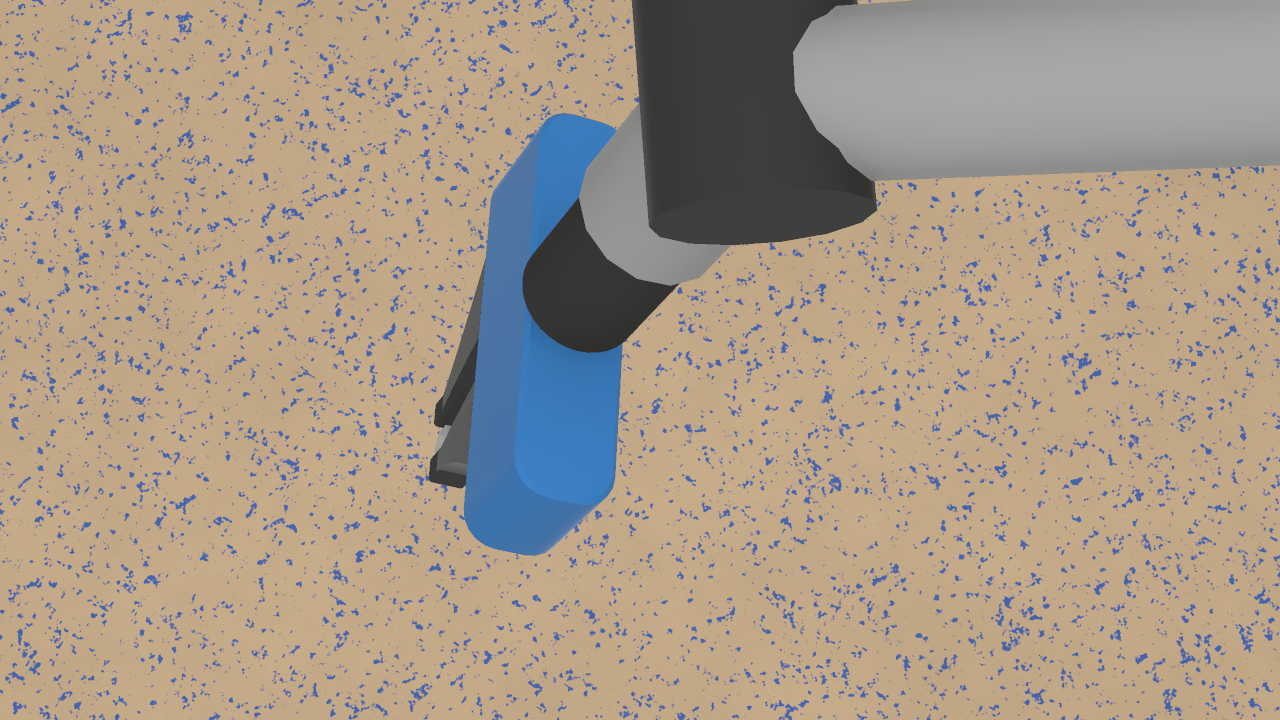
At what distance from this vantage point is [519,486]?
72.9 centimetres

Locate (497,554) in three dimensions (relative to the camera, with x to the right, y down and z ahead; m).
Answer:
(-0.061, 0.083, 0.985)

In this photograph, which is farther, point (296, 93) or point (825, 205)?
point (296, 93)

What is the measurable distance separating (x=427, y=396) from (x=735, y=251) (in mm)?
149

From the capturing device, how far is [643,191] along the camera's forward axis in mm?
669

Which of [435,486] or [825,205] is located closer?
[825,205]

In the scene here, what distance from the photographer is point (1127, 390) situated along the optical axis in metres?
1.00

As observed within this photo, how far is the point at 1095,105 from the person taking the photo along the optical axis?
59.3 cm

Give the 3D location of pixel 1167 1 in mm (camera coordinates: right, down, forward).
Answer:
(136, -92, 591)

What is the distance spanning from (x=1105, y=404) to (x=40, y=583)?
0.47 m

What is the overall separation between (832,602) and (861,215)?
35.8cm

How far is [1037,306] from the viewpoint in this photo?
1.00 m

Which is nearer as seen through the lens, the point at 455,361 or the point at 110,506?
the point at 455,361

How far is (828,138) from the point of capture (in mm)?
624

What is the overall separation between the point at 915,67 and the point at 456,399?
0.953 ft

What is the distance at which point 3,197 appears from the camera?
39.92 inches

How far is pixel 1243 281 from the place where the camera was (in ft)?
3.29

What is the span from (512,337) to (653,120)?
0.14 meters

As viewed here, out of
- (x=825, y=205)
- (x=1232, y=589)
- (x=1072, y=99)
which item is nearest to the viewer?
(x=1072, y=99)

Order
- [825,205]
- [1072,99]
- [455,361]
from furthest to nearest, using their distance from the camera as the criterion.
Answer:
1. [455,361]
2. [825,205]
3. [1072,99]

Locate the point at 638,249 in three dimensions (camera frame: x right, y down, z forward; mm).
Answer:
(0, -33, 687)

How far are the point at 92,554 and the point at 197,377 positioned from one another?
0.09m

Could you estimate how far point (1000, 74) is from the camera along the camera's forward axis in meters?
0.60
